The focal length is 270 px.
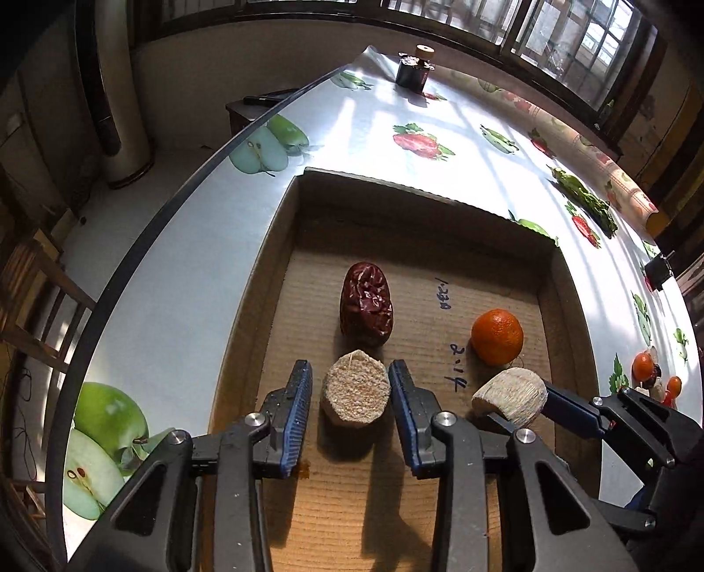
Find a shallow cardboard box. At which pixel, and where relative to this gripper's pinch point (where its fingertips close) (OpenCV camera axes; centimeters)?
(268, 246), offset (-3.8, -5.8, -1.0)

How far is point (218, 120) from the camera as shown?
3.587 feet

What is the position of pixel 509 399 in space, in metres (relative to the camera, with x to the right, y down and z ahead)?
(0.072, 0.047, 0.101)

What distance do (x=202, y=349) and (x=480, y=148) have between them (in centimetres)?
37.0

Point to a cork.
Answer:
(424,52)

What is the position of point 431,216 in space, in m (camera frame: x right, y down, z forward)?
(0.052, -0.051, 0.163)

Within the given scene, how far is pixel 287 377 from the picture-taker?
12.3 cm

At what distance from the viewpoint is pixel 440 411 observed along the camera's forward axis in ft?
0.265

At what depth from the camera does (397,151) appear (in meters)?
0.241

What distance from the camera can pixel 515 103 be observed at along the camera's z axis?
0.376 meters

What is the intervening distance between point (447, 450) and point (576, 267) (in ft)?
0.874

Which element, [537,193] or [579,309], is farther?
[537,193]

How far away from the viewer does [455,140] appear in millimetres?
282

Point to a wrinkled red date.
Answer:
[366,303]

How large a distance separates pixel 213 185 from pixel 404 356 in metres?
0.155

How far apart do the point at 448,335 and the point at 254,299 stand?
4.12 inches

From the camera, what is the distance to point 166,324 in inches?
4.49

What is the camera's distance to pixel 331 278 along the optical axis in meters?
0.152

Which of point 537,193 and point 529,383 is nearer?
point 529,383

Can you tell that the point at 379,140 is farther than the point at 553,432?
Yes
